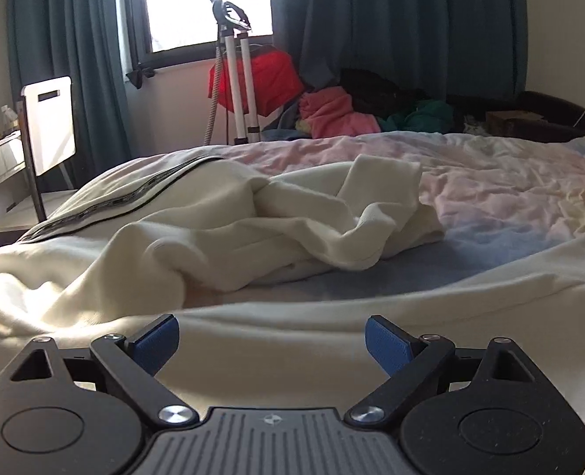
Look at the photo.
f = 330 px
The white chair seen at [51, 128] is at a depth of 97.8 cm.
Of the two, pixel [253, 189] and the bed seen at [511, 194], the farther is the bed seen at [511, 194].
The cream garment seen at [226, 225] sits 30.3 cm from the camera.
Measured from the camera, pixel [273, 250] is 29.0 cm away.
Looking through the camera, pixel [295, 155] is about 58.6 cm away.
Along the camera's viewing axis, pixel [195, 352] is 19.3 cm out.
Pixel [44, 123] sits 92.2 cm from the camera.
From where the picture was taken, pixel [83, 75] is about 130.3 cm away.
